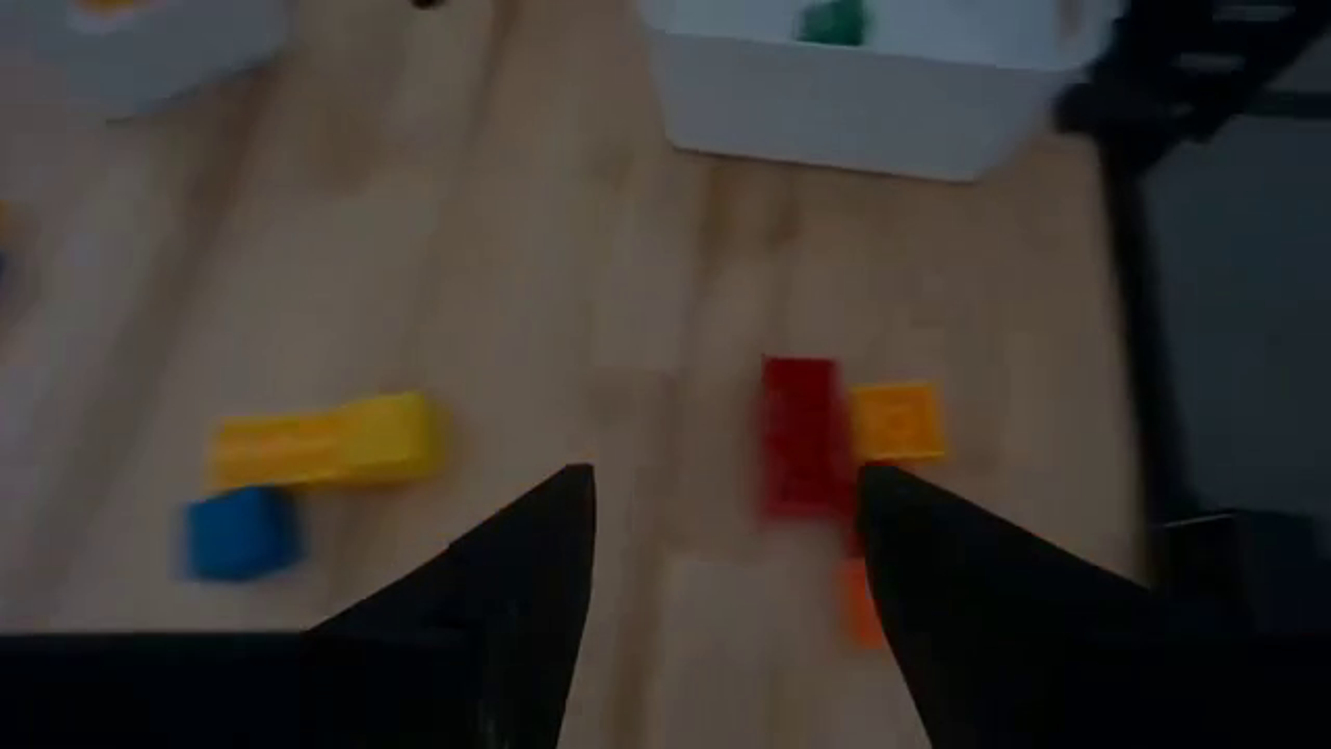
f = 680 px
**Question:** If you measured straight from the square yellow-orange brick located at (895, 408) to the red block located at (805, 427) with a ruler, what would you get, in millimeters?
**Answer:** 38 mm

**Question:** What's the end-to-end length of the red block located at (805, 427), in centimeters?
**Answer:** 6.4 cm

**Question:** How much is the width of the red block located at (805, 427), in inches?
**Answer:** 1.4 in

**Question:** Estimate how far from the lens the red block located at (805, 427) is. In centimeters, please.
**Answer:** 27.3 cm

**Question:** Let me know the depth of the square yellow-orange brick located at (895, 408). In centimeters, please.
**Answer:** 27.4 cm

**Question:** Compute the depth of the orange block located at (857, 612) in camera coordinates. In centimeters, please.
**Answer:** 25.3 cm

